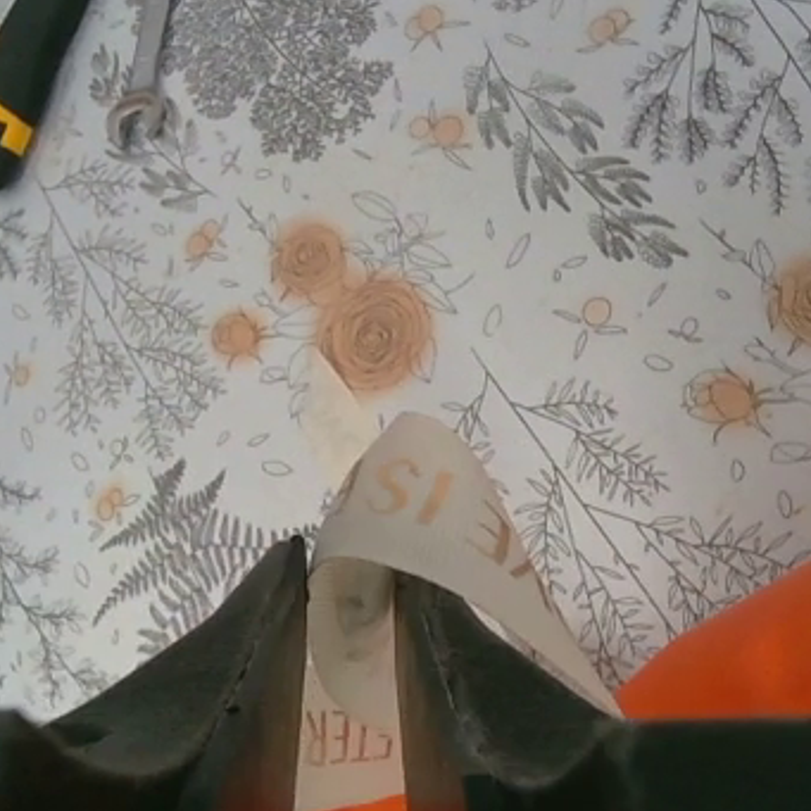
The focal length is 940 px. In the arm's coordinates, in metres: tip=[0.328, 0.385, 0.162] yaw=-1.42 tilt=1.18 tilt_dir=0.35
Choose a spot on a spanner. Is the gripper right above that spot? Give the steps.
Spanner: pixel (155, 24)
Where the gripper would land: (565, 632)
Error right in the picture ~ -0.163 m
Error up in the picture ~ 0.261 m
Picture right, in the arm's axes = (cos(yaw), sin(yaw)) = (cos(-1.42), sin(-1.42)) = (0.150, -0.989)
Picture up, in the arm's axes = (-sin(yaw), cos(yaw)) = (0.989, 0.150)
Move = error right * picture right + error up * picture up = -0.163 * (0.150, -0.989) + 0.261 * (0.989, 0.150) = (0.234, 0.200) m
Goal = tip + move = (0.328, 0.385) + (0.234, 0.200) = (0.562, 0.585) m
Length of the move = sqrt(0.234**2 + 0.200**2) = 0.308 m
Lined up (within 0.02 m)? 0.308 >= 0.02, so no
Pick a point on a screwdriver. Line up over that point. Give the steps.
Screwdriver: pixel (29, 43)
Where the gripper would land: (565, 632)
Error right in the picture ~ -0.221 m
Error up in the picture ~ 0.262 m
Picture right, in the arm's axes = (cos(yaw), sin(yaw)) = (cos(-1.42), sin(-1.42)) = (0.150, -0.989)
Picture up, in the arm's axes = (-sin(yaw), cos(yaw)) = (0.989, 0.150)
Move = error right * picture right + error up * picture up = -0.221 * (0.150, -0.989) + 0.262 * (0.989, 0.150) = (0.226, 0.258) m
Goal = tip + move = (0.328, 0.385) + (0.226, 0.258) = (0.554, 0.643) m
Length of the move = sqrt(0.226**2 + 0.258**2) = 0.343 m
Lined up before the move (within 0.02 m)? 0.343 >= 0.02, so no
